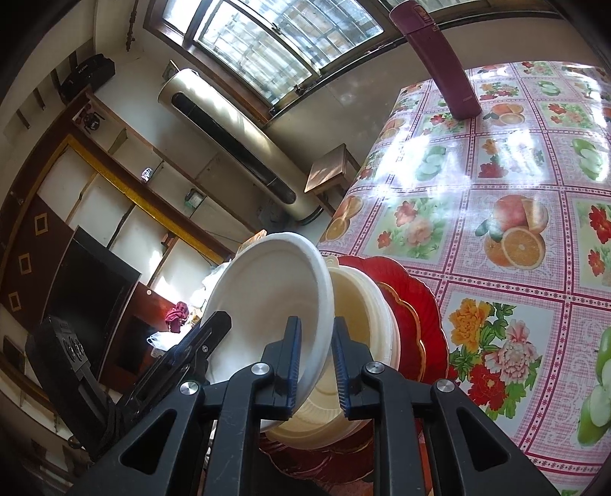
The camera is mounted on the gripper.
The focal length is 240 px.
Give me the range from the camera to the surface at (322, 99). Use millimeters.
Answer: 1301 millimeters
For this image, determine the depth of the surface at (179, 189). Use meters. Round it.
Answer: 1.62 meters
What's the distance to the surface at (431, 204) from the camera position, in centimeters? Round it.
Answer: 25 centimeters
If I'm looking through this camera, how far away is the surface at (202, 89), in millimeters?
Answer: 1259 millimeters
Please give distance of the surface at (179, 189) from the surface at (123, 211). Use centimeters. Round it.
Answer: 52 centimeters
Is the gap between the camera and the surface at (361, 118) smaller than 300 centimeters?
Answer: yes
